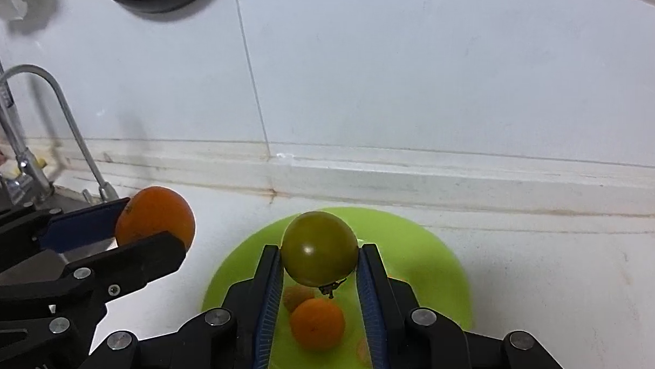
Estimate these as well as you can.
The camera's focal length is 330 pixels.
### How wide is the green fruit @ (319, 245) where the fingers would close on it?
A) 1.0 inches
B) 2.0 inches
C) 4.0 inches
A

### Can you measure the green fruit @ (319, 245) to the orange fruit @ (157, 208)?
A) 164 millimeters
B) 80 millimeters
B

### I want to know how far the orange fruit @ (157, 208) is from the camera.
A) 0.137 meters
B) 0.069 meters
A

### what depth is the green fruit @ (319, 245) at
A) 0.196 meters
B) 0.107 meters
B

